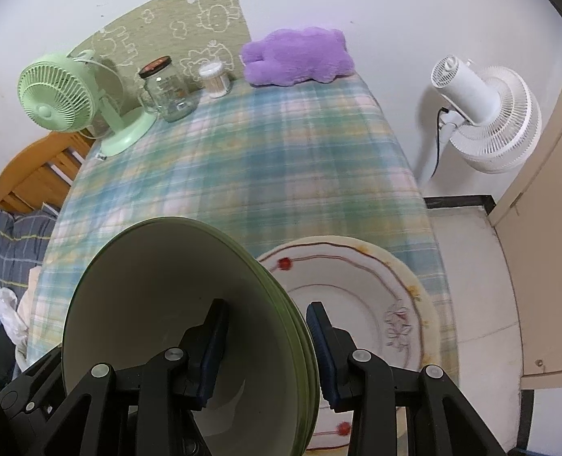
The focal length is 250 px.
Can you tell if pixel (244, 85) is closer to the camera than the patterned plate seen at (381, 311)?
No.
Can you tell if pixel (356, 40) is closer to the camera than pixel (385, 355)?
No.
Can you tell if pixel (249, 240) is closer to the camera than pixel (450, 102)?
Yes.
